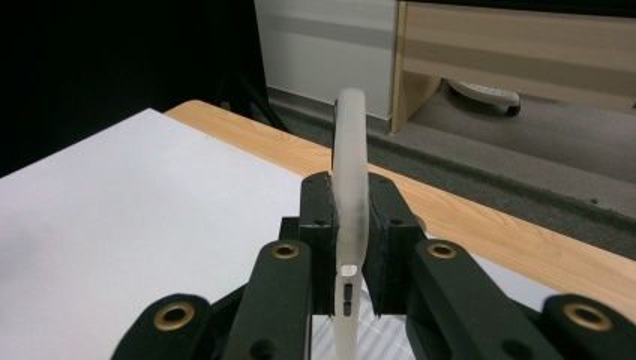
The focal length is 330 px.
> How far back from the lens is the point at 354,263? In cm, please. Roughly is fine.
9 cm.
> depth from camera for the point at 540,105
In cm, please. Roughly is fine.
169 cm.
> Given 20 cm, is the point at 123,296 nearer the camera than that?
No.
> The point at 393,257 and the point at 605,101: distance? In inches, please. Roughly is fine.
52 in.
